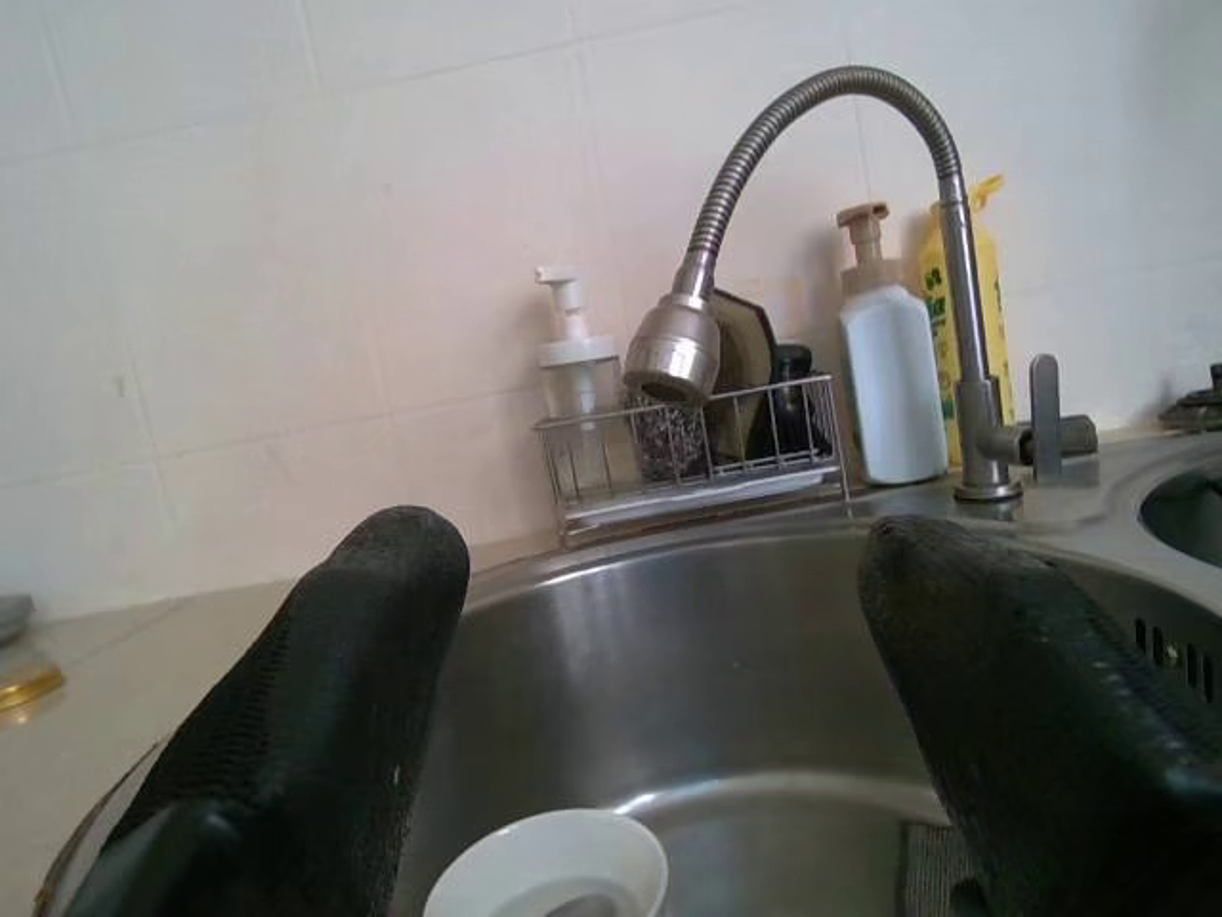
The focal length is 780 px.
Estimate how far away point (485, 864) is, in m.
0.40
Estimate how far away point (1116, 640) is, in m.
0.07
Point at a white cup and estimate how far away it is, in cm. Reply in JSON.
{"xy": [548, 860], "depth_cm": 40.6}
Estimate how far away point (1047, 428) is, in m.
0.43
